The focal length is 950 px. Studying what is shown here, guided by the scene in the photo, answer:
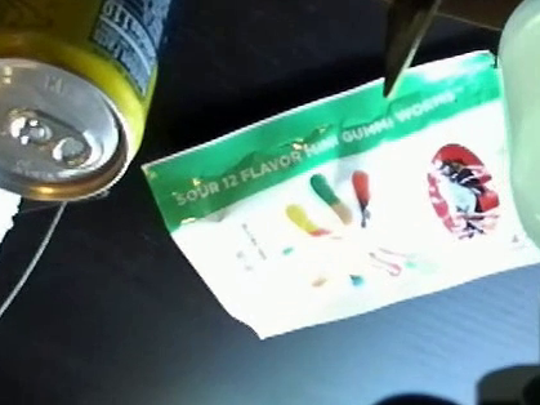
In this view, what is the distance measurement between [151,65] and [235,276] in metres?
0.21

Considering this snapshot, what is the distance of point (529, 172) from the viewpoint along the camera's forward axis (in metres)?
0.20

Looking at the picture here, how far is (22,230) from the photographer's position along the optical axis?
55.2 cm

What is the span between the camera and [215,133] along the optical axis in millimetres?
493

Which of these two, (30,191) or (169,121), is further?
(169,121)

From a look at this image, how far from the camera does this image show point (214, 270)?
52.2 centimetres

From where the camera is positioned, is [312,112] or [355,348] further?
[355,348]

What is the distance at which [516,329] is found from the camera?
0.59 m

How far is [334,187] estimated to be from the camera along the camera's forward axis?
0.48 m

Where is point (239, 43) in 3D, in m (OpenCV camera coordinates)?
(-0.013, -0.073, 0.455)

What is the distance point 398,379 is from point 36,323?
0.23 metres

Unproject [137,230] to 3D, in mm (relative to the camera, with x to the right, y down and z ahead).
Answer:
(-69, 16, 548)

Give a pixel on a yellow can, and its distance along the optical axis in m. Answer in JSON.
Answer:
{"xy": [71, 13], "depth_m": 0.306}

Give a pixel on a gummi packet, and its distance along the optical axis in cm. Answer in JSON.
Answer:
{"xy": [356, 200], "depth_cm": 48.8}

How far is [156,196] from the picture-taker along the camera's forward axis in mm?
497

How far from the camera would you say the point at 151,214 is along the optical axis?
0.54m

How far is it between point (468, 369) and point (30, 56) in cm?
41.1

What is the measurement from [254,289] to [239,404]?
153 millimetres

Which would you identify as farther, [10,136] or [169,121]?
[169,121]
